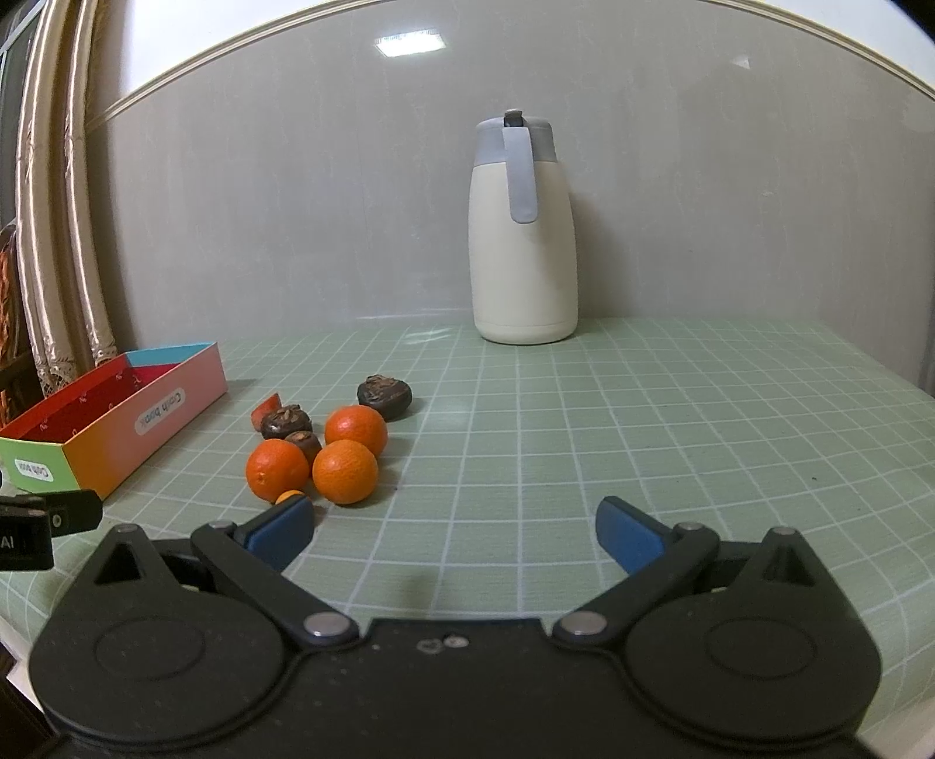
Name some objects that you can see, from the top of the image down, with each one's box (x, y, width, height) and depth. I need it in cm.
white thermos jug: [469, 110, 109, 234], 45.5 cm
dark brown mushroom: [357, 374, 56, 48], 34.8 cm
red fruit piece: [250, 393, 32, 39], 35.5 cm
dark brown mushroom: [260, 404, 52, 35], 31.6 cm
orange fruit: [324, 405, 64, 52], 27.7 cm
orange fruit: [245, 438, 65, 65], 24.2 cm
orange fruit: [312, 440, 66, 65], 24.0 cm

